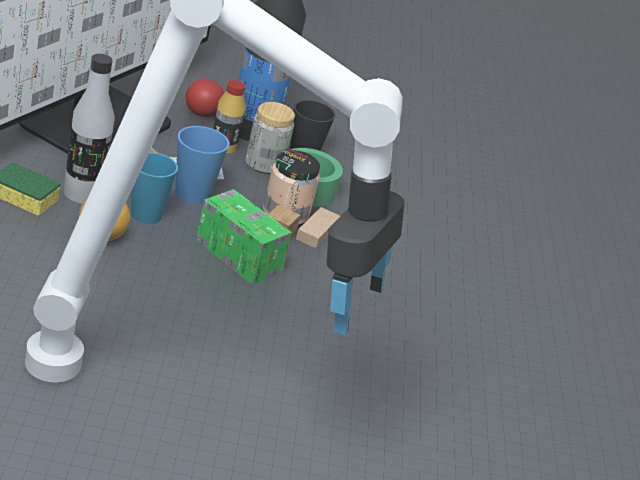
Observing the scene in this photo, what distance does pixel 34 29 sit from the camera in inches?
69.01

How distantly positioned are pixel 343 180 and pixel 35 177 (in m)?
0.531

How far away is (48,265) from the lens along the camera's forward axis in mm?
1685

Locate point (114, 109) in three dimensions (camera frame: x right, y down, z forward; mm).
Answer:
(-350, -222, 2056)

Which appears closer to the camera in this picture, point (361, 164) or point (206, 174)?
point (361, 164)

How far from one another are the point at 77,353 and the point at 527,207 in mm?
933

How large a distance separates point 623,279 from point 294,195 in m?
0.574

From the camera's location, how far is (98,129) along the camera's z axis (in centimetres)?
175.7

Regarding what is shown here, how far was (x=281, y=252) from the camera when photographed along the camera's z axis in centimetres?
176.3

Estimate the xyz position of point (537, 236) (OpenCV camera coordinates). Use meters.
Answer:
(0.369, -0.006, 2.050)

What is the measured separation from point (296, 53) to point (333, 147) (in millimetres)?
900

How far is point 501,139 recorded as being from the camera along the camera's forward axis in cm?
231.4

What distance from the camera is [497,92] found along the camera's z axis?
8.147 feet

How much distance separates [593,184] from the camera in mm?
2249

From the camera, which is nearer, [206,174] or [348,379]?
[348,379]

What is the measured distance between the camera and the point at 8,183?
5.799ft

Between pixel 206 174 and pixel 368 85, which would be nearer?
pixel 368 85
